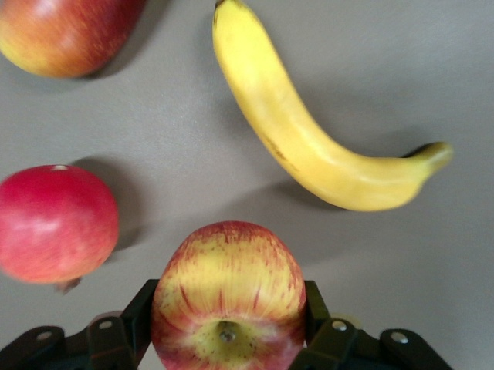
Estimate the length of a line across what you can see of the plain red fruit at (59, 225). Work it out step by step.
Real size ≈ 7.4 cm
Edge pixels: (59, 166), (59, 283)
Size in the image = 283 - 166 = 117 px
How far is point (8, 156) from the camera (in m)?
0.231
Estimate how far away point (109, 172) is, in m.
0.233
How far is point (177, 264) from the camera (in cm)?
13.0
